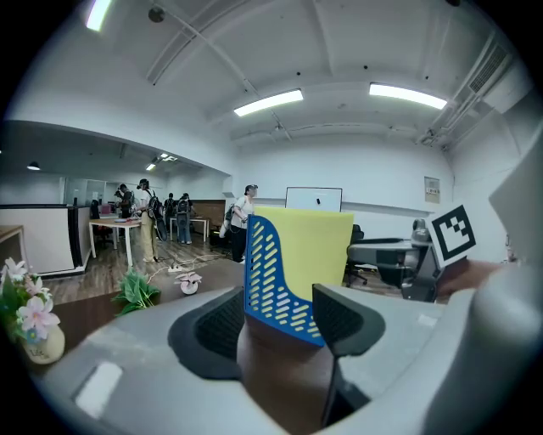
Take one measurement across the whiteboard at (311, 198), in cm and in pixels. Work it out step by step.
Physical size ≈ 115.6 cm
Opposite edges: (286, 198), (341, 199)
Size in pixels = √((341 − 286)² + (199 − 198)²) = 55 px
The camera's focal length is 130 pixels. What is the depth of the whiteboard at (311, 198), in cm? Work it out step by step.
Distance = focal length × physical size / size in pixels = 130 × 115.6 / 55 = 273.2 cm
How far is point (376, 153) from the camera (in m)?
2.12
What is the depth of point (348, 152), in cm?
236.3
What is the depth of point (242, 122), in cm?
265.7
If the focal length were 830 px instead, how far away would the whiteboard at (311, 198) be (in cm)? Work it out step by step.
Distance = focal length × physical size / size in pixels = 830 × 115.6 / 55 = 1744.5 cm
